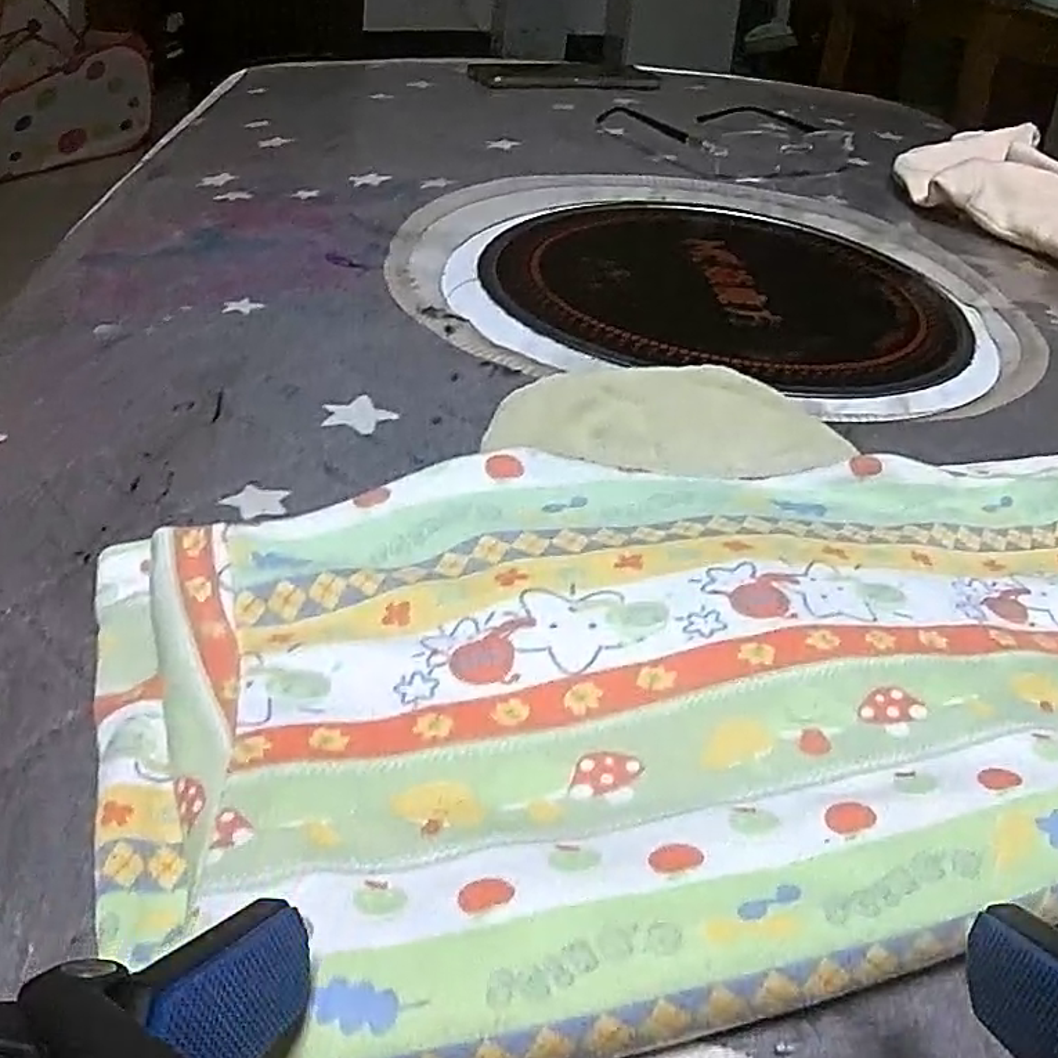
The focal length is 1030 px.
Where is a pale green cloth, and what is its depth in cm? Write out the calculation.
Pixel: (656, 423)
Edges: (494, 412), (831, 427)
Apparent size = √((831 − 494)² + (427 − 412)²) = 337 px
Physical size ≈ 10.8 cm
Depth = focal length × physical size ÷ apparent size = 1030 × 10.8 ÷ 337 = 33.0 cm
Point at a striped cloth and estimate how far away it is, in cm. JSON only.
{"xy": [663, 728], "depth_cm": 21.1}
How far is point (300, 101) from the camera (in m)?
0.696
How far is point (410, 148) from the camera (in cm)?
59.9
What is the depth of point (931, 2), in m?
1.935
